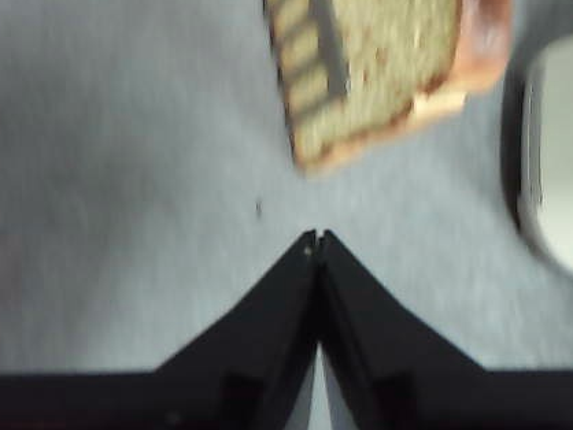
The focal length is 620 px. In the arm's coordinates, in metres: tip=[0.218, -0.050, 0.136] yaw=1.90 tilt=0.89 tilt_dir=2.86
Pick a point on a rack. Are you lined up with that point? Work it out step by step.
Rack: at (325, 13)
Spot straight below the gripper: (113, 291)
Gap right in the picture ≈ 0.061 m
Gap up in the picture ≈ 0.113 m
Picture right, in the arm's axes = (cos(yaw), sin(yaw)) = (cos(1.90), sin(1.90)) = (-0.323, 0.946)
Picture up, in the arm's axes = (-sin(yaw), cos(yaw)) = (-0.946, -0.323)
Move = gap right × picture right + gap up × picture up = 0.061 × (-0.323, 0.946) + 0.113 × (-0.946, -0.323) = (-0.127, 0.021) m
Goal = tip + move = (0.218, -0.050) + (-0.127, 0.021) = (0.091, -0.029) m
Length of the move = √((-0.127)² + 0.021²) = 0.129 m
Lined up (within 0.02 m)? 0.129 ≥ 0.02, so no
